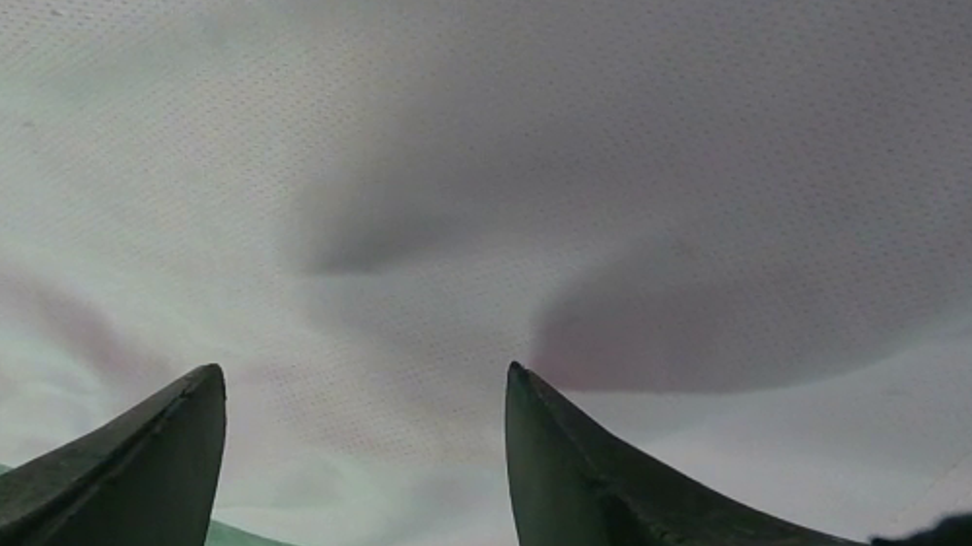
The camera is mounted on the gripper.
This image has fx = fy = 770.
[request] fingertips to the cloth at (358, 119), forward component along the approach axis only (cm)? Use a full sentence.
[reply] Along where the gripper points, the separation between its tips and the cloth at (358, 119) is 2.8cm.
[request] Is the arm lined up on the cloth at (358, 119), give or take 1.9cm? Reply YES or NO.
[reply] NO
